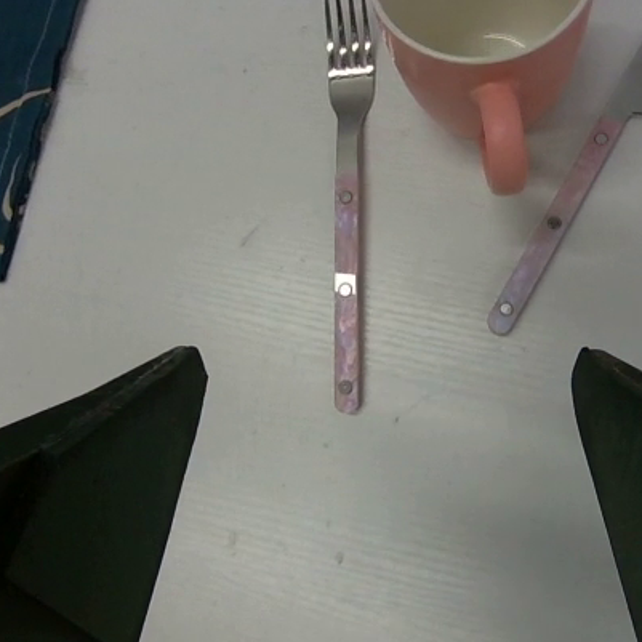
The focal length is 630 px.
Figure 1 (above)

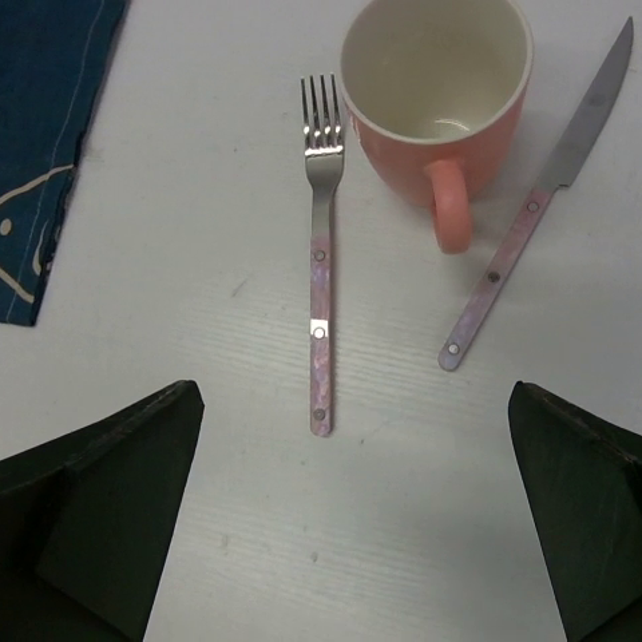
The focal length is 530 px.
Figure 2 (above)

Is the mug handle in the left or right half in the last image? right
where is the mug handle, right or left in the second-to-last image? right
